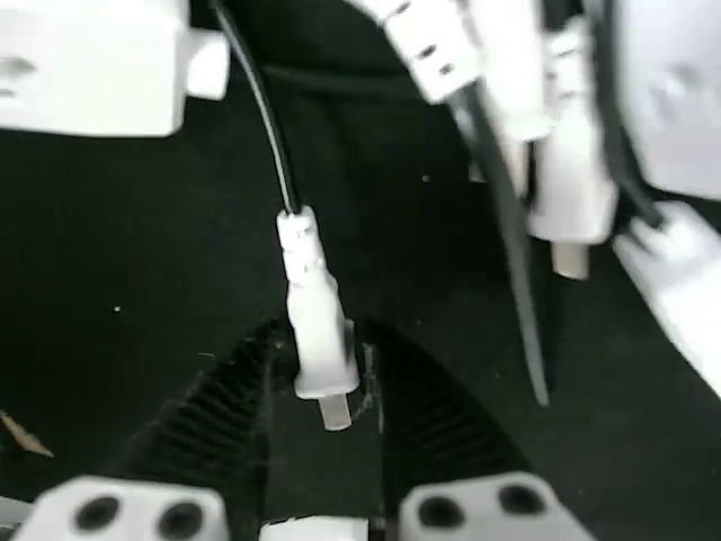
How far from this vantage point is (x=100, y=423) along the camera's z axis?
19.3 cm

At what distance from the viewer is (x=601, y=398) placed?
176 millimetres

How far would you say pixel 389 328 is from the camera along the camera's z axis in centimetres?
12.7

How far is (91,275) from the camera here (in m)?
0.143

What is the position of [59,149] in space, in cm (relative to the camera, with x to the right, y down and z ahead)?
(-6.8, -2.6, 11.8)

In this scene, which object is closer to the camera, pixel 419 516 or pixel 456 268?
pixel 419 516

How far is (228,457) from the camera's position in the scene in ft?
0.285

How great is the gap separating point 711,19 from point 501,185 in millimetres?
39

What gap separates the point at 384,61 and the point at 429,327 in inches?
3.17

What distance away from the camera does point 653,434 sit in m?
0.190

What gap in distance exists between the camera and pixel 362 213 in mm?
127

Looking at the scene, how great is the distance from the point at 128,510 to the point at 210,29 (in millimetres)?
85

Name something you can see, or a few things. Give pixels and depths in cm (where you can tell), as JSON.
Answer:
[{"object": "white plug", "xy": [313, 321], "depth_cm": 11.4}, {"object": "black cord", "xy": [266, 114]}]

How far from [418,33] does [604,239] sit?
0.081 meters

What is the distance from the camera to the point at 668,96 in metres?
0.086

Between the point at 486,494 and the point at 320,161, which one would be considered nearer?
the point at 486,494

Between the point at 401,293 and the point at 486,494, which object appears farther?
the point at 401,293

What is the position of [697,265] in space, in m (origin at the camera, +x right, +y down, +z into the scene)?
(0.073, 0.001, 0.109)
